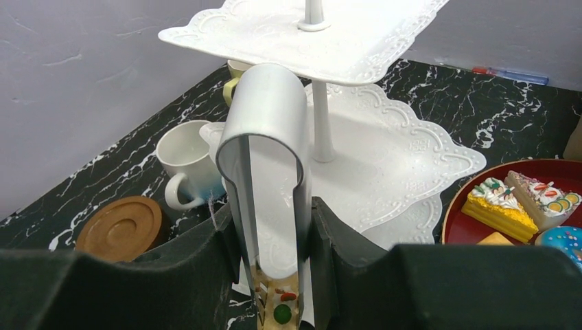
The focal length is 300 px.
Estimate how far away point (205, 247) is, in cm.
8.2
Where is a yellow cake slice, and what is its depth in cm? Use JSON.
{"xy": [491, 205], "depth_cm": 33.1}
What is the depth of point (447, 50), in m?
0.596
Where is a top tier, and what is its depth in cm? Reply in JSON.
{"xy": [247, 32], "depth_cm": 19.5}
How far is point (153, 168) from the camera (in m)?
0.497
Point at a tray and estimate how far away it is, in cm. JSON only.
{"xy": [465, 230], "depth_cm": 35.0}
